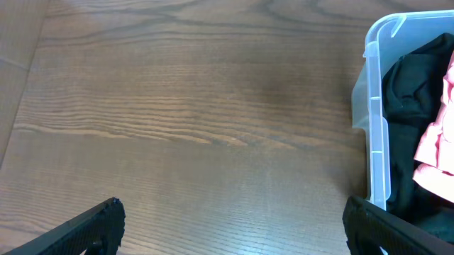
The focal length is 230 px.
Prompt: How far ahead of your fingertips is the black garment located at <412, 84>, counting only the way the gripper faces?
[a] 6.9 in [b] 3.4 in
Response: [a]

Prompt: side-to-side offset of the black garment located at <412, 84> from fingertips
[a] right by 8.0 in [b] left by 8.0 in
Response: [a]

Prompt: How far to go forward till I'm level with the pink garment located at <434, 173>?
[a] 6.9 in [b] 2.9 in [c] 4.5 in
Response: [c]

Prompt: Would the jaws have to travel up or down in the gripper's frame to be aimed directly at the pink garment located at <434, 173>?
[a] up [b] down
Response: [b]

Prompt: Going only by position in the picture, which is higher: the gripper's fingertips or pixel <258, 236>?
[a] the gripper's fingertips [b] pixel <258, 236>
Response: [a]

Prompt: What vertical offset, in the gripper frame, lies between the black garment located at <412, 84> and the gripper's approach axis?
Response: Up by 0.2 in

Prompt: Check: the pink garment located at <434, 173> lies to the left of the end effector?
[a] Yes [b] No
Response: [b]

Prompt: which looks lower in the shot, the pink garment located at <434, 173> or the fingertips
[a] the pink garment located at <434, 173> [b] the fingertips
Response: [b]

